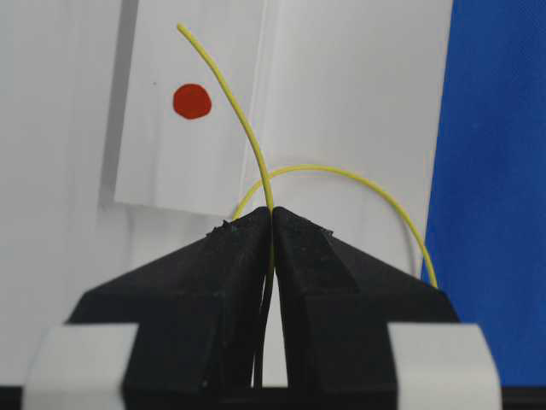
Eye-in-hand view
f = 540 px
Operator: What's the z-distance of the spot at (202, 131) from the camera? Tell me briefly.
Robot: About 23.7 centimetres.
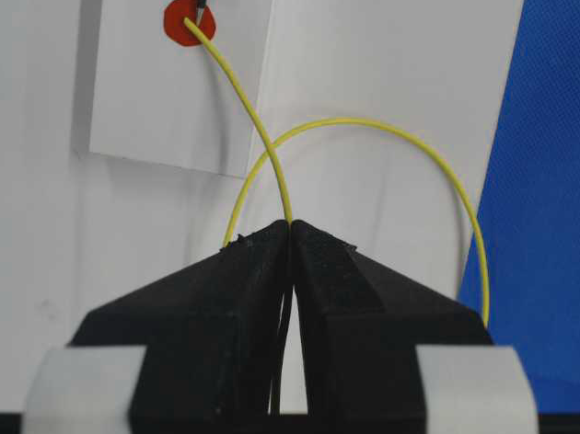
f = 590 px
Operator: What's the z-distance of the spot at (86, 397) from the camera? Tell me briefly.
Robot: About 6.3 centimetres.
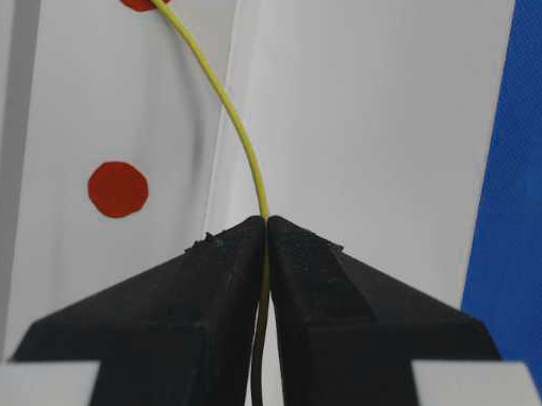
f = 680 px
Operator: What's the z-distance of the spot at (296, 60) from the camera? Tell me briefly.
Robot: About 21.2 centimetres.
